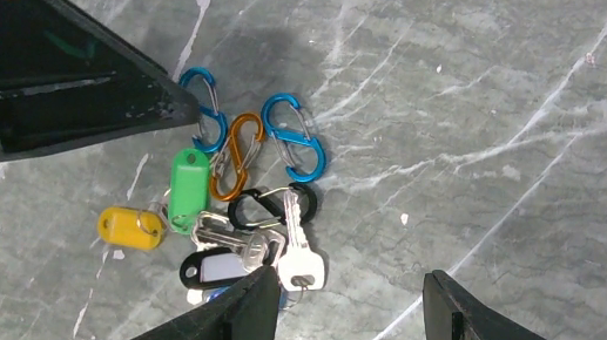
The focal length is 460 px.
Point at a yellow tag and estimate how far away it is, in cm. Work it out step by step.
Location: (122, 226)
Edges: (126, 245), (133, 208)
Apparent size = sqrt((133 - 126)^2 + (245 - 208)^2) = 38 px
Physical size: about 2.2 cm
Depth = focal length * physical size / apparent size = 460 * 2.2 / 38 = 26.6 cm
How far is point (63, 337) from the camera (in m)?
0.288
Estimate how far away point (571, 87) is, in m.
0.207
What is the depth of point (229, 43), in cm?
26.3
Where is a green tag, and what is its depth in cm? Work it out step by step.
Location: (190, 165)
Edges: (185, 233), (192, 148)
Apparent size = sqrt((192 - 185)^2 + (233 - 148)^2) = 85 px
Physical size: about 4.8 cm
Depth = focal length * physical size / apparent size = 460 * 4.8 / 85 = 26.0 cm
